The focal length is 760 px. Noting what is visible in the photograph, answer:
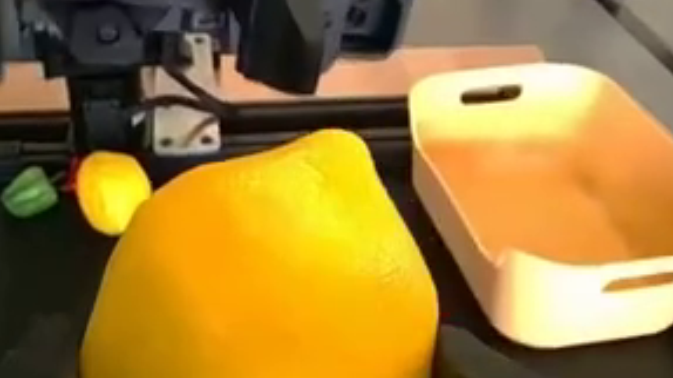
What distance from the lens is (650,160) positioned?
522mm

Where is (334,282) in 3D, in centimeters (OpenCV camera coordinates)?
(-0.1, 1.2, 9.5)

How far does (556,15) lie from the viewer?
2.808 m

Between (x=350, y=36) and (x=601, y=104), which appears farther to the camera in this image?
(x=601, y=104)

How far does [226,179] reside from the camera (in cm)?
10.1

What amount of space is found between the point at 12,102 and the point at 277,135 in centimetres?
24.6

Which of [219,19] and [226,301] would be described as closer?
[226,301]

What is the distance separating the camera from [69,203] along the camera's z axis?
1.810 feet

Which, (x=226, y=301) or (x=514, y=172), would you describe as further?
(x=514, y=172)

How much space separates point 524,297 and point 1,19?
0.359 metres

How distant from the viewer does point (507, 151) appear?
0.610 m

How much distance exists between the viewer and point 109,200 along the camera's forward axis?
510 mm

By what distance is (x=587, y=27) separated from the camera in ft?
9.027

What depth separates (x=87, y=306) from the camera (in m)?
0.468

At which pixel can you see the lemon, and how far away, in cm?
(261,376), 8.9 cm

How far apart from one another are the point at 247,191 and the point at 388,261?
0.067ft

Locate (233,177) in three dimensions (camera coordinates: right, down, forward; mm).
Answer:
(-14, -2, 101)

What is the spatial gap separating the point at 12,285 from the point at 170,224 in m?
0.430
